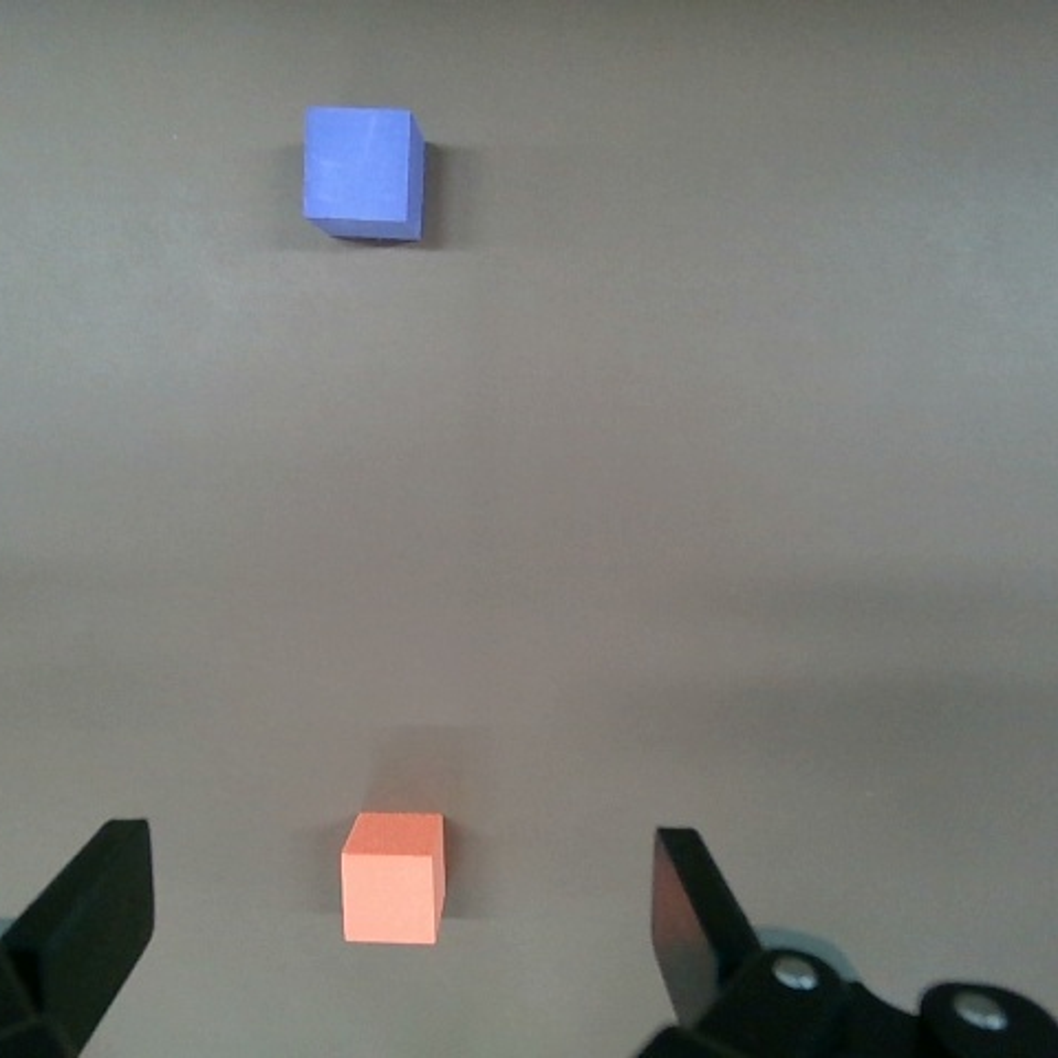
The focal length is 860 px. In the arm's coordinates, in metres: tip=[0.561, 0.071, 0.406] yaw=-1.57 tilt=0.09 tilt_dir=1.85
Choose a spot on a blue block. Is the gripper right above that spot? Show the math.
Blue block: at (364, 155)
Spot straight below the gripper: (496, 535)
Error right in the picture ≈ -0.068 m
Error up in the picture ≈ 0.225 m
Picture right, in the arm's axes = (cos(yaw), sin(yaw)) = (cos(-1.57), sin(-1.57)) = (0.001, -1.000)
Picture up, in the arm's axes = (-sin(yaw), cos(yaw)) = (1.000, 0.001)
Move = error right × picture right + error up × picture up = -0.068 × (0.001, -1.000) + 0.225 × (1.000, 0.001) = (0.225, 0.068) m
New position = tip + move = (0.561, 0.071) + (0.225, 0.068) = (0.786, 0.139) m
Length of the move = √(0.225² + 0.068²) = 0.235 m
Lined up (within 0.02 m)? 0.235 ≥ 0.02, so no
